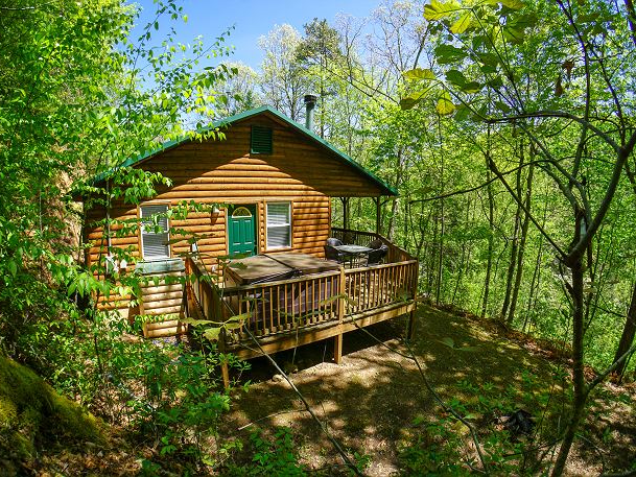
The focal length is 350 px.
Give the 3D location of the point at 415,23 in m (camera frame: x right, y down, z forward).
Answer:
(4.92, -10.89, 17.80)

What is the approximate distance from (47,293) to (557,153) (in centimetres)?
1212

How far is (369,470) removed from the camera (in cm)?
507

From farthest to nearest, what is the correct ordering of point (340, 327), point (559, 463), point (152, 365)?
point (340, 327)
point (152, 365)
point (559, 463)

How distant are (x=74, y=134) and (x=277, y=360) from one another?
572 centimetres

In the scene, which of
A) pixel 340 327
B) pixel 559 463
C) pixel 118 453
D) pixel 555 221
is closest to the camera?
pixel 559 463

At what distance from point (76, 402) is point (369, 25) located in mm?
21119

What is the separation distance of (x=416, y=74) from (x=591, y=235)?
81 cm

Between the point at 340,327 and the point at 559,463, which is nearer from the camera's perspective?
the point at 559,463

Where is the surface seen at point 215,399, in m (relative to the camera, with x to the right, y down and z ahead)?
(-0.87, 1.37, 3.00)

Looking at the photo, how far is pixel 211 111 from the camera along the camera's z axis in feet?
16.5

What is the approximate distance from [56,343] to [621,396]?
6.21 metres

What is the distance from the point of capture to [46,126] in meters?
4.37

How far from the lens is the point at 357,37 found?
2051 cm

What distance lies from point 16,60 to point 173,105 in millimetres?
1947

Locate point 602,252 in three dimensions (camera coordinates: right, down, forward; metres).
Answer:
(9.34, 0.45, 11.55)

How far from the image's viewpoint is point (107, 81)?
555 centimetres

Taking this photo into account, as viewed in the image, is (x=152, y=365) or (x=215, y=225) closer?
(x=152, y=365)

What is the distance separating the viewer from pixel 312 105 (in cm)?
1156

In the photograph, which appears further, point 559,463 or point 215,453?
point 215,453

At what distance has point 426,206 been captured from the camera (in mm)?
18974

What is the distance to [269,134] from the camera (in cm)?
1014

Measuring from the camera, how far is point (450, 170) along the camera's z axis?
1402 centimetres
